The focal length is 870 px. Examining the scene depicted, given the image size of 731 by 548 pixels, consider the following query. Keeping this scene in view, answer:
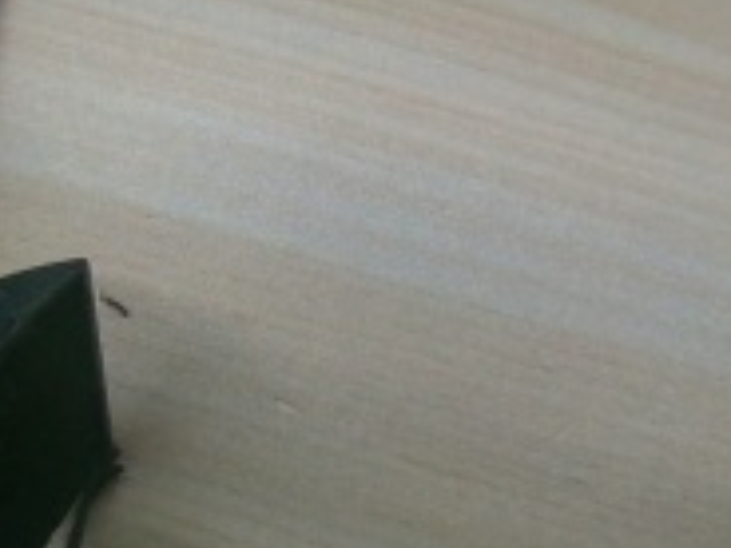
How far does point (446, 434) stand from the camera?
104 mm

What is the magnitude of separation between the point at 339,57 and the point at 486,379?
53 millimetres

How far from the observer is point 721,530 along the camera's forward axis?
9.6 centimetres

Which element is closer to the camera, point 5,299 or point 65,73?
point 5,299

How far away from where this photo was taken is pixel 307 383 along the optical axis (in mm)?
108

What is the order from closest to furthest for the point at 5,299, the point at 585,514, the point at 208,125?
the point at 5,299 < the point at 585,514 < the point at 208,125

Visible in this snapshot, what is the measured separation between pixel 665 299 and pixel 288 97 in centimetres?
6.0

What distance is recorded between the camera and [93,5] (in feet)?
0.45

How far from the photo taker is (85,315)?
0.08 metres

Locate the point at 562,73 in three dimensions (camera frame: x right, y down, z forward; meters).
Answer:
(0.029, -0.029, 0.123)

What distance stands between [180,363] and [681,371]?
0.06 metres

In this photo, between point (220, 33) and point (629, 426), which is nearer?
point (629, 426)

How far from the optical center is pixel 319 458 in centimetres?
10.4

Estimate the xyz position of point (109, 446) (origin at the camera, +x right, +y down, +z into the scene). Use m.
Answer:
(-0.028, 0.019, 0.101)

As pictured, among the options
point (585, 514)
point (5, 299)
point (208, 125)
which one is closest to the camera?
point (5, 299)

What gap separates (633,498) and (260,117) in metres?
0.07

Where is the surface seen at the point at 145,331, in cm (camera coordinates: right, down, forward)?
(-2.8, 0.7, 11.3)

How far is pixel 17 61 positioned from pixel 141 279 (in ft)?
0.14

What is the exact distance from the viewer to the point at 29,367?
72mm

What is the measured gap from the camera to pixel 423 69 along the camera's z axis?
0.411 feet

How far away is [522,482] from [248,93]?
0.219ft

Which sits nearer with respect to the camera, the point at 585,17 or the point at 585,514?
the point at 585,514

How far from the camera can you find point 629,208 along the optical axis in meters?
0.11
